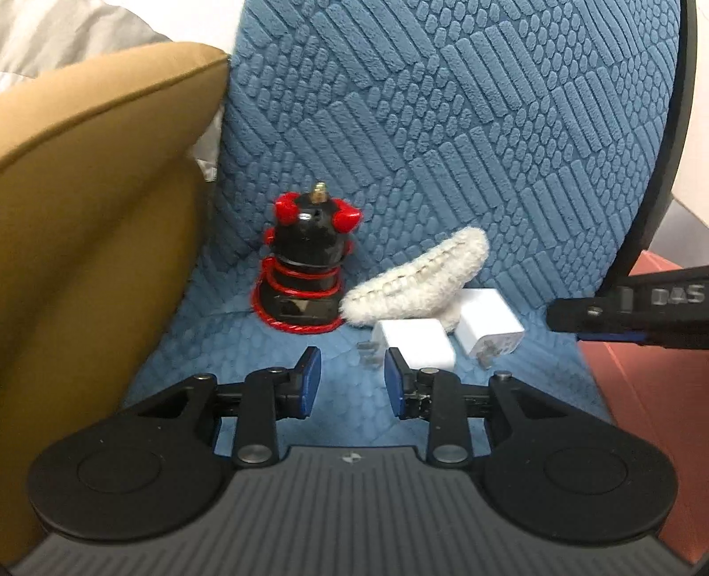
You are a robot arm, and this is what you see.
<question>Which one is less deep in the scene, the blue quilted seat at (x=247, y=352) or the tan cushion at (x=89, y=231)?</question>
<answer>the tan cushion</answer>
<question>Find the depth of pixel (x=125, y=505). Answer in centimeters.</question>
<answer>~3.8 centimeters</answer>
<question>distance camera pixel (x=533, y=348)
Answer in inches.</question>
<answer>~9.7 inches</answer>
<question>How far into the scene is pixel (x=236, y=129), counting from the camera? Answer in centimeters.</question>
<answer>~17.3 centimeters</answer>
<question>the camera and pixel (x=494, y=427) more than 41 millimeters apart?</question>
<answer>yep</answer>
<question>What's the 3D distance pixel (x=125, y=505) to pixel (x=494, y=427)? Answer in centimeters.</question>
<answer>~9.0 centimeters</answer>
